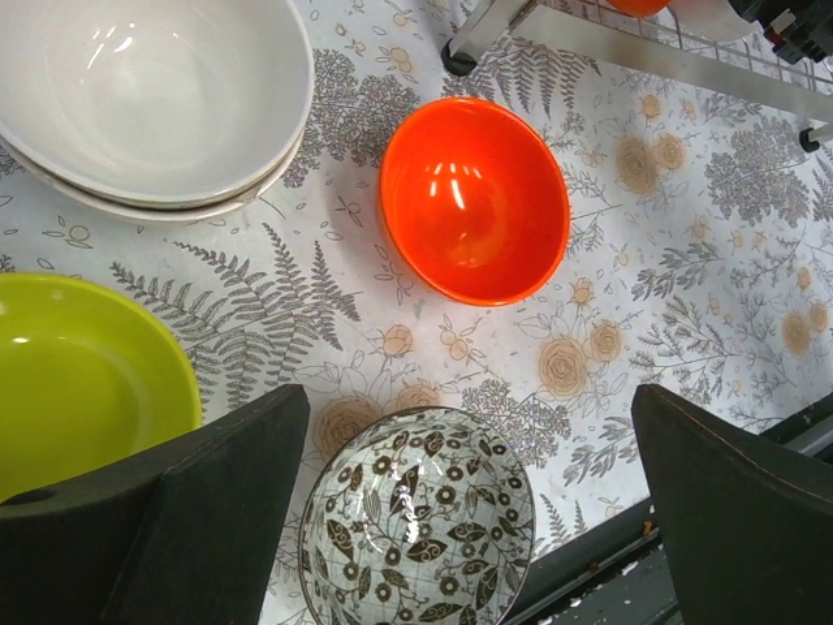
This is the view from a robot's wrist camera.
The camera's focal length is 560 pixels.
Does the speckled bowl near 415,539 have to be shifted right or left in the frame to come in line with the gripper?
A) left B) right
B
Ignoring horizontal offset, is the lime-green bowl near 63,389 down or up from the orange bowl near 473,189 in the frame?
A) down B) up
A
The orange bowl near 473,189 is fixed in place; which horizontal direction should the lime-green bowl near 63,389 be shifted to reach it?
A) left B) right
B
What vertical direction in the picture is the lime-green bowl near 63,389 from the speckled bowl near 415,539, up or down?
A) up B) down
A
